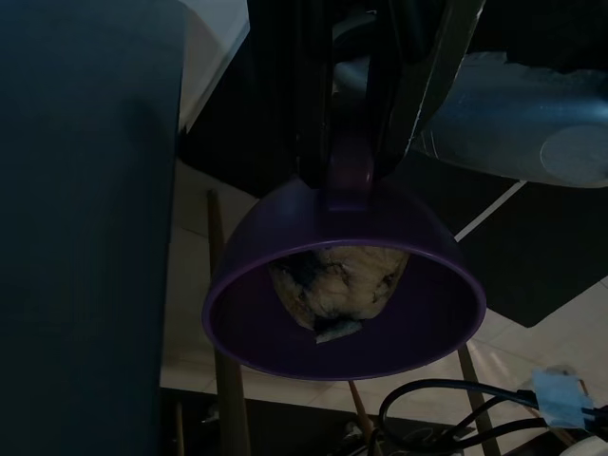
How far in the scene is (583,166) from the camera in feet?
0.879

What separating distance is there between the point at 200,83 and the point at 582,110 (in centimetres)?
69.9

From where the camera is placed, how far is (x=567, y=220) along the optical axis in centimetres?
88.3

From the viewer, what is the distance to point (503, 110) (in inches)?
11.42

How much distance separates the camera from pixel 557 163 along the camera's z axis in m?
0.278

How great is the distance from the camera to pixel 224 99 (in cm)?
80.8

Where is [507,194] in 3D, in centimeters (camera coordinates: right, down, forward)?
(45.1, -6.5, 85.3)

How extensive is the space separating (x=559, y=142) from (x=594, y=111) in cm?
2.7

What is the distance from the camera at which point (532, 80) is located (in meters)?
0.282

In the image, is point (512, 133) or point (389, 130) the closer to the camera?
point (389, 130)

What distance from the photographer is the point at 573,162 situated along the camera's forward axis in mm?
270

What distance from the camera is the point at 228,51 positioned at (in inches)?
29.81

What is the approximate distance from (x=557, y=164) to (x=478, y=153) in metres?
0.059

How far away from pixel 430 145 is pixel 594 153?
0.129 m

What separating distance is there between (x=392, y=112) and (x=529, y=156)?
262mm

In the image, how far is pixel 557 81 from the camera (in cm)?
27.1

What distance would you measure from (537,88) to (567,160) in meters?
0.056

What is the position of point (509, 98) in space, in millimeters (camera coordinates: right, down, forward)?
(153, -94, 287)

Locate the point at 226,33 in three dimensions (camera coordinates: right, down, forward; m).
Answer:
(-0.148, -0.361, 0.729)
